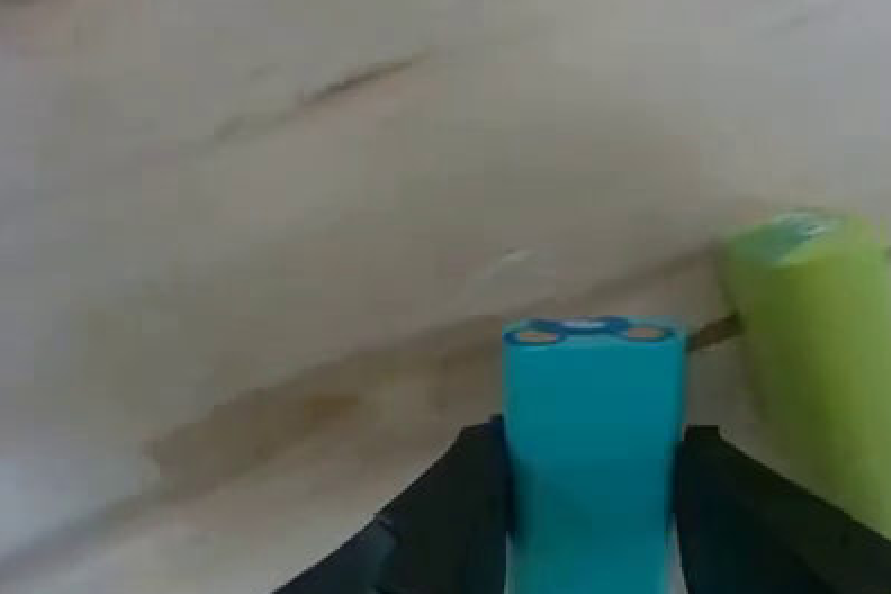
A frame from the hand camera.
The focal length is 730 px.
**Question:** Making a two-panel strip of the yellow-green block at (835, 370) and the cyan block at (586, 426) arranged as they are in the photo, which panel goes on the left, the cyan block at (586, 426) or the yellow-green block at (835, 370)?
A. the cyan block
B. the yellow-green block
**Answer:** A.

**Question:** If the yellow-green block at (835, 370) slid into the cyan block at (586, 426), which way would the cyan block at (586, 426) get knocked from the camera's view, left or right?
A. right
B. left
**Answer:** B.

